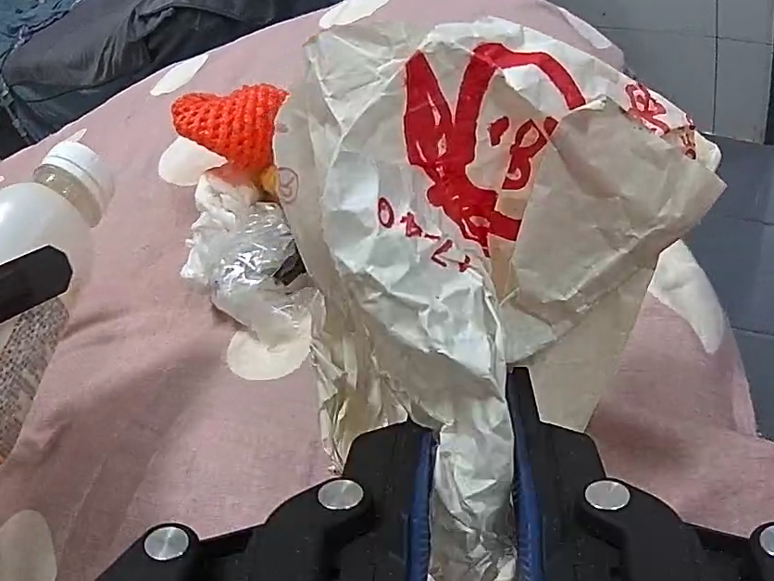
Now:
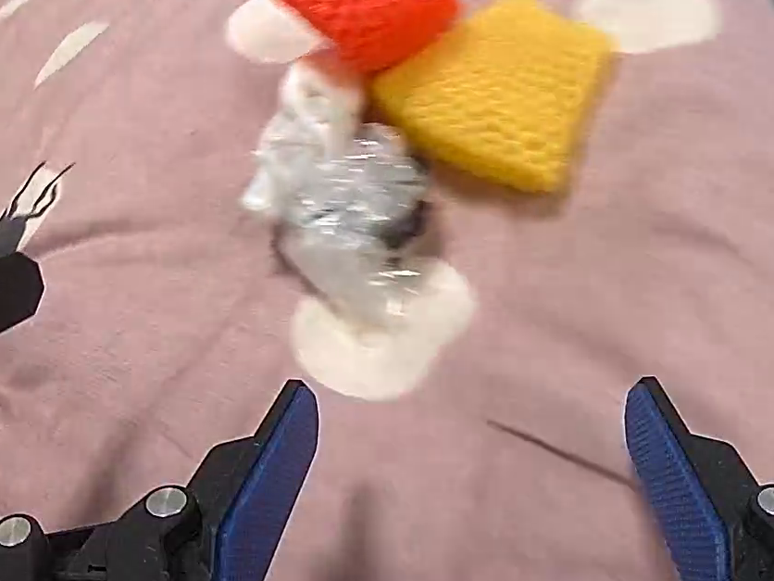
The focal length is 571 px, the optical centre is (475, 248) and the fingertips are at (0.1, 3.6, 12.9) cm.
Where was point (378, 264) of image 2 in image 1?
[277, 296]
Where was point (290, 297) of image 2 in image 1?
[226, 337]
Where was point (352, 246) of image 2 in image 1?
[254, 285]
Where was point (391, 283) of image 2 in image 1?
[288, 307]
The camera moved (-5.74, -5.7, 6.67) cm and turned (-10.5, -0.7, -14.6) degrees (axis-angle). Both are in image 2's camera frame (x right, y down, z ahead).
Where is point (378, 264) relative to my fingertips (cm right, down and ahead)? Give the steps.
Match in image 1: (277, 296)
Lens distortion: small
With the camera's turn undone = (277, 296) rotated by (10.5, 0.7, 14.6) degrees = (291, 141)
Disparity in y = 141 - 264 = -123 px
Pixels from centre = 141 - 248 = -107 px
Depth = (focal length * move down - pixels from centre * move ahead) / disparity = (571 * (-5.7) - (-107) * 6.67) / (-123) = (-3254.7 - (-713.69)) / (-123) = -2541.01 / (-123) = 20.7 cm
Right of the camera = (x - centre x) * depth / focal length = (378 - 475) * 20.7 / 571 = -3.5 cm
Down from the camera = (y - centre y) * depth / focal length = (264 - 248) * 20.7 / 571 = 0.6 cm
Offset = (right, down, depth) - fingertips = (-3.5, 0.6, 20.7) - (0.1, 3.6, 12.9) = (-3.6, -3.0, 7.8) cm
Between the fingers? no
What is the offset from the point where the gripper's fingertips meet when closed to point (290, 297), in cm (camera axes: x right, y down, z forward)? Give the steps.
Match in image 1: (226, 337)
Lens distortion: significant, but it mostly cancels in the depth
With the camera's turn undone = (226, 337) rotated by (10.5, 0.7, 14.6) degrees = (234, 168)
Disparity in y = 168 - 297 = -129 px
Pixels from centre = 168 - 248 = -80 px
Depth = (focal length * move down - pixels from centre * move ahead) / disparity = (571 * (-5.7) - (-80) * 6.67) / (-129) = (-3254.7 - (-533.6)) / (-129) = -2721.1 / (-129) = 21.1 cm
Right of the camera ≈ -7.1 cm
Down from the camera ≈ 1.9 cm
Offset = (right, down, depth) - fingertips = (-7.1, 1.9, 21.1) - (0.1, 3.6, 12.9) = (-7.2, -1.7, 8.2) cm
Between the fingers? no
